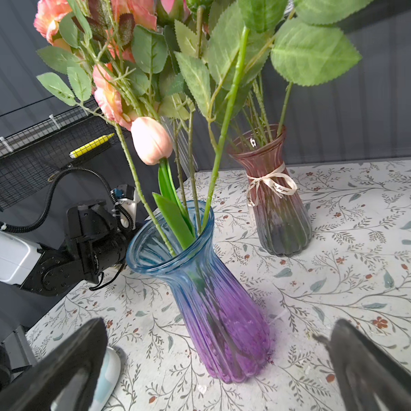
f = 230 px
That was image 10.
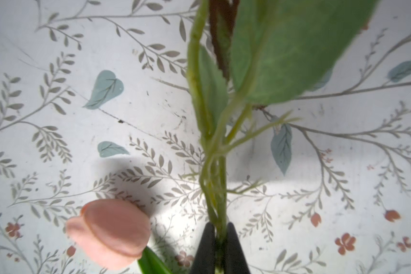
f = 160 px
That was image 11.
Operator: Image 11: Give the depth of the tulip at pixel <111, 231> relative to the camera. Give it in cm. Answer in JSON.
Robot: {"estimate_cm": 9.7}
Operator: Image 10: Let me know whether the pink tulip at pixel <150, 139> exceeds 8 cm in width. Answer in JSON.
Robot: {"estimate": false}
